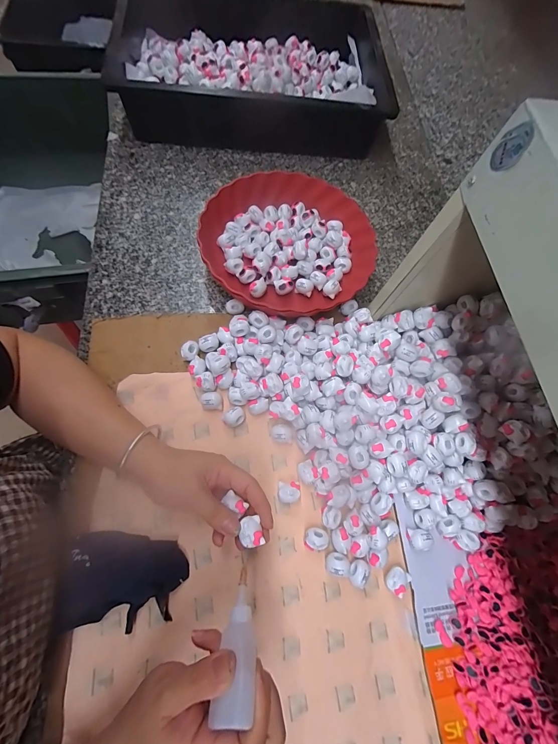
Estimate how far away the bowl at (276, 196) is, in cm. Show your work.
Endpoints: (197, 241), (376, 241)
Physical size ≈ 25.8 cm
Size in the image = 376 − 197 = 179 px
Focal length ≈ 310 px
Depth = focal length × physical size ÷ size in the image = 310 × 25.8 ÷ 179 = 44.7 cm
